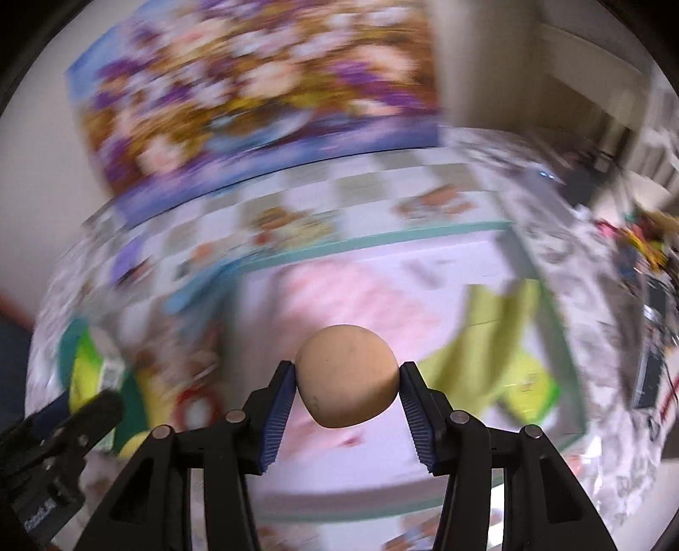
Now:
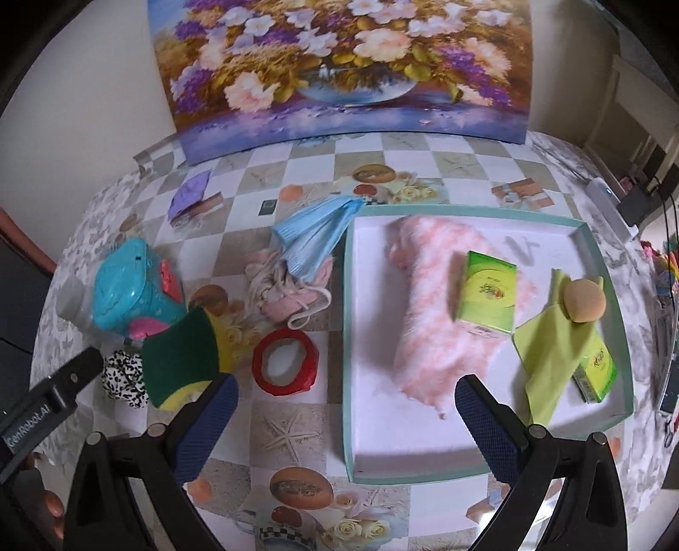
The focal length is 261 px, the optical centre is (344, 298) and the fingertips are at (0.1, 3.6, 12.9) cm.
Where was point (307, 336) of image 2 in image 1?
[210, 392]
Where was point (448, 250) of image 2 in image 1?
[320, 297]
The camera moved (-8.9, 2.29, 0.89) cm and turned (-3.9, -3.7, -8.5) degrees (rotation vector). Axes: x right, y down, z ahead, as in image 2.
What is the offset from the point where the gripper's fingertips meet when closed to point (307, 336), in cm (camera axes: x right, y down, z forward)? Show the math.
Match in image 1: (210, 392)
Lens distortion: too large to triangulate
Depth ≈ 20.4 cm
Right of the camera = (x - centre x) * depth / focal length = (307 - 344) * 20.4 / 261 = -2.9 cm
Down from the camera = (y - centre y) * depth / focal length = (336 - 298) * 20.4 / 261 = 3.0 cm
From the fingertips = (right, down, depth) - fingertips = (-2.9, 3.0, 20.4) - (0.1, 3.6, 12.9) = (-3.0, -0.6, 7.5) cm
Between the fingers? no
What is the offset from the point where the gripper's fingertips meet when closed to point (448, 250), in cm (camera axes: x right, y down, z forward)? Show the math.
Match in image 1: (320, 297)
Lens distortion: too large to triangulate
Depth ≈ 21.5 cm
Right of the camera ≈ 9.2 cm
Down from the camera ≈ -4.3 cm
From the fingertips = (right, down, depth) - fingertips = (9.2, -4.3, 21.5) - (0.1, 3.6, 12.9) = (9.1, -7.9, 8.6) cm
Between the fingers? no
